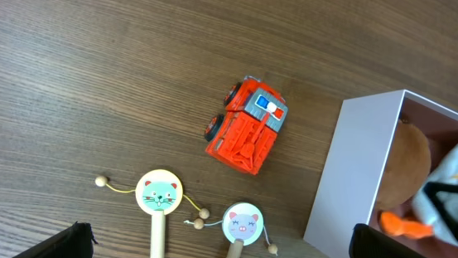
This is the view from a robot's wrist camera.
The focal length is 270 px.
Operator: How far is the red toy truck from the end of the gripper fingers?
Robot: 0.16 m
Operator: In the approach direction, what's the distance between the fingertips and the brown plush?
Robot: 0.18 m
